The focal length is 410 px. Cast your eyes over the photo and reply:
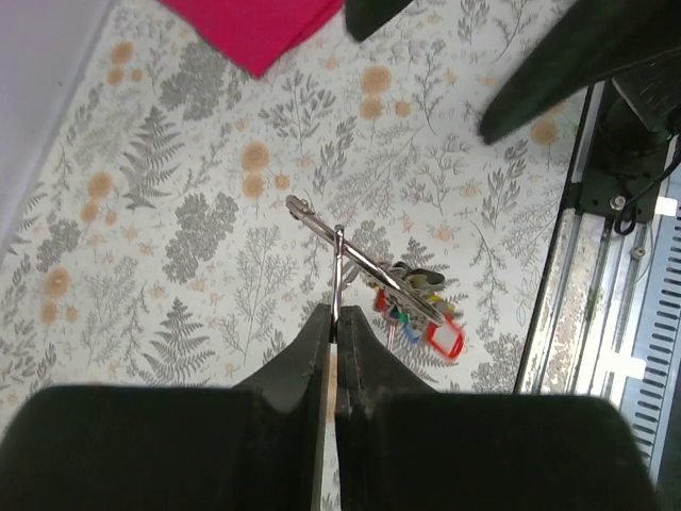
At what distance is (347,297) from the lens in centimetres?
47.0

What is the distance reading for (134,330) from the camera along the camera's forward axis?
521mm

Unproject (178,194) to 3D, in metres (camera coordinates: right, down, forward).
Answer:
(-0.220, -0.089, 0.549)

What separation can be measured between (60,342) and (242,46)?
46.5 cm

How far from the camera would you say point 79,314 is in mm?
544

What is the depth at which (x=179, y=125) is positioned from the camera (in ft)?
1.875

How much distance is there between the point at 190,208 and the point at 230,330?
0.172 metres

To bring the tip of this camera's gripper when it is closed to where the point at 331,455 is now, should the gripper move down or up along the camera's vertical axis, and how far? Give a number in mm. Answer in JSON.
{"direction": "down", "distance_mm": 38}

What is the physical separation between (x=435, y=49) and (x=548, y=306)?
1.099 ft

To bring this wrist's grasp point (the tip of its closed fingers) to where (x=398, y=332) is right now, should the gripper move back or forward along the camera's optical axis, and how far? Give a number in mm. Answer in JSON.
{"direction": "forward", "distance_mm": 300}

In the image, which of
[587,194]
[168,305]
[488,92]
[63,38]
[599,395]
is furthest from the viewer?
[63,38]

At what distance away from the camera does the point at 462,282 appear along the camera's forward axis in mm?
446

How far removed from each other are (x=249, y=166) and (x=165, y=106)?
17.1 cm

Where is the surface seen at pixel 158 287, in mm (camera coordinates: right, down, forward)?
(-237, 34, 526)

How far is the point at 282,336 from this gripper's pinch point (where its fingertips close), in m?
0.341

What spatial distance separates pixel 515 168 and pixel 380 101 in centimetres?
18.2

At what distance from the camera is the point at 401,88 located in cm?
50.8

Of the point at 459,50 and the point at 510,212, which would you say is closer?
the point at 510,212

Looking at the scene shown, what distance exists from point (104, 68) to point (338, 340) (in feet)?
2.319

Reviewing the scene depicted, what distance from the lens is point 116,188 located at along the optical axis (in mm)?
573

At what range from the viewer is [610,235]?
1.387ft

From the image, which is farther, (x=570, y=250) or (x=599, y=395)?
(x=570, y=250)

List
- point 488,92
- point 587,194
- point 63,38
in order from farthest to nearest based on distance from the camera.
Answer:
point 63,38
point 488,92
point 587,194

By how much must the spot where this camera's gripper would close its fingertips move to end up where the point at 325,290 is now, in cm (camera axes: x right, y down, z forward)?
(-1.7, 1.4, 32.8)

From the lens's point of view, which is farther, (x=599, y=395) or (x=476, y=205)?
(x=476, y=205)

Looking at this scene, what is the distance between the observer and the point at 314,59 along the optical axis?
545 millimetres

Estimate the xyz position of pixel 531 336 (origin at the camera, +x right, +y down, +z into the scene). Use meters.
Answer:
(0.192, 0.077, 0.420)
